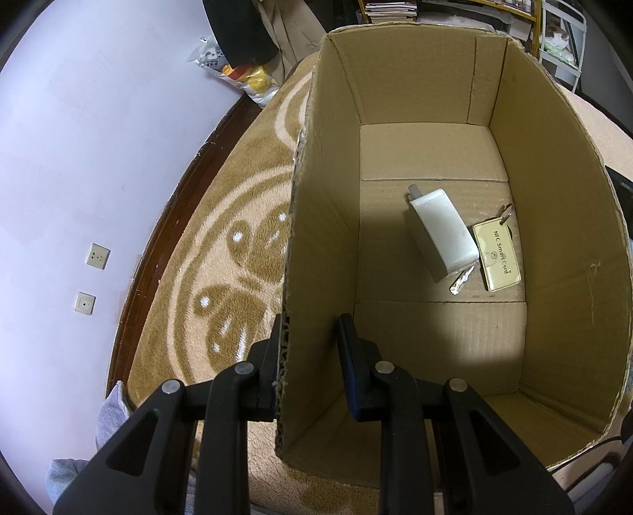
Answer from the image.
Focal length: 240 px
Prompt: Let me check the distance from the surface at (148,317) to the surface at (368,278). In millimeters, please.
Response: Approx. 285 millimeters.

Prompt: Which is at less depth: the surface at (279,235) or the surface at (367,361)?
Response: The surface at (367,361).

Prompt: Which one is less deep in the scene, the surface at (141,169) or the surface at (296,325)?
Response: The surface at (296,325).

